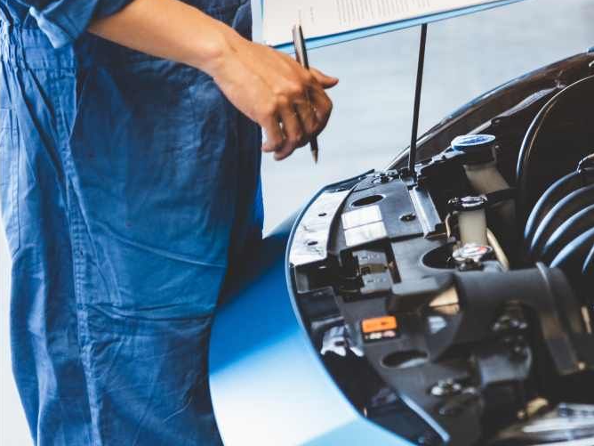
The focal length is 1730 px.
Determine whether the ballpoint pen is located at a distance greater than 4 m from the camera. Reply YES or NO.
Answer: NO.
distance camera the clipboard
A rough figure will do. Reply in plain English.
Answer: Looks like 1.9 m.
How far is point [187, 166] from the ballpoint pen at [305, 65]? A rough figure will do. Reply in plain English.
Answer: ~0.2 m
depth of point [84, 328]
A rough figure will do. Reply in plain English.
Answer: Roughly 1.9 m from the viewpoint.
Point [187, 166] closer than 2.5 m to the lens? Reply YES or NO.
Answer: YES.
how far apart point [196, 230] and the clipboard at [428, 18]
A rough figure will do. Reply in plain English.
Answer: It comes to 0.3 m.
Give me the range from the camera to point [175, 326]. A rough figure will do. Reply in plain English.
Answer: 1.9 m or so.
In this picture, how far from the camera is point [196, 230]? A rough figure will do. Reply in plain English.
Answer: Somewhere near 1.9 m.
